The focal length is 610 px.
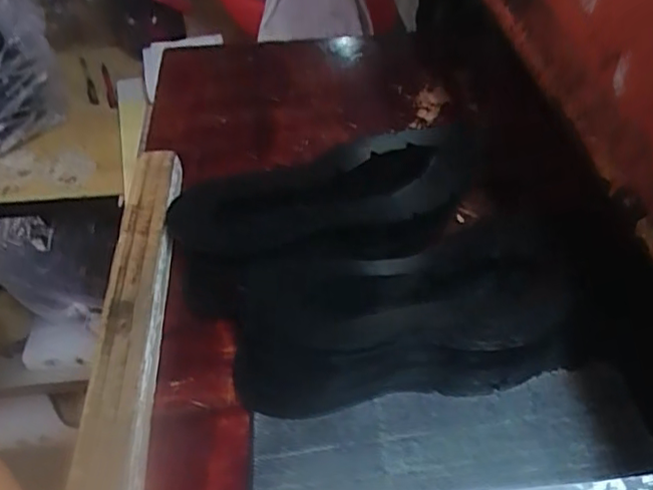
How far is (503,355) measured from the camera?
37.7 cm

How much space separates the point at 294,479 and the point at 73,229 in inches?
29.92

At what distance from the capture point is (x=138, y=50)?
3.370 feet

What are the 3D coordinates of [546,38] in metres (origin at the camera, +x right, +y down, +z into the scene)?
(0.166, -0.156, 0.455)

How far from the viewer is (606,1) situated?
1.274ft

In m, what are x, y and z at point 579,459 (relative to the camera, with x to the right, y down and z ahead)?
(0.151, 0.128, 0.359)

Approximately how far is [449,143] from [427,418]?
0.772ft

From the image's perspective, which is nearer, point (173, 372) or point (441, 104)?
point (173, 372)

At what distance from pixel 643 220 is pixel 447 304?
0.416ft

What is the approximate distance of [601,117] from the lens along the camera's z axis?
390 mm

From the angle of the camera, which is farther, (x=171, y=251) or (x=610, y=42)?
(x=171, y=251)

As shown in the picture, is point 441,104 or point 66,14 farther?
point 66,14

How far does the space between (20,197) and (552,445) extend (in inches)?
30.54

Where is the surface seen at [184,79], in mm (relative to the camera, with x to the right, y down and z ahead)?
(-143, -166, 629)

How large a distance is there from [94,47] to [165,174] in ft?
2.18

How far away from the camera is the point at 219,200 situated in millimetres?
502

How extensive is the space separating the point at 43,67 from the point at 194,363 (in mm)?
651

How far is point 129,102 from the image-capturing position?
0.97 m

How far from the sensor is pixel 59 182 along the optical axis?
870 mm

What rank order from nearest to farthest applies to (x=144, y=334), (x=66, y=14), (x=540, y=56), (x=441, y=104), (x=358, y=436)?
(x=358, y=436) < (x=144, y=334) < (x=540, y=56) < (x=441, y=104) < (x=66, y=14)

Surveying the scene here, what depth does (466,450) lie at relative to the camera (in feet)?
1.19

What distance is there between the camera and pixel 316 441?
36.9 centimetres

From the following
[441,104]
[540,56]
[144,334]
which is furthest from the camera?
[441,104]
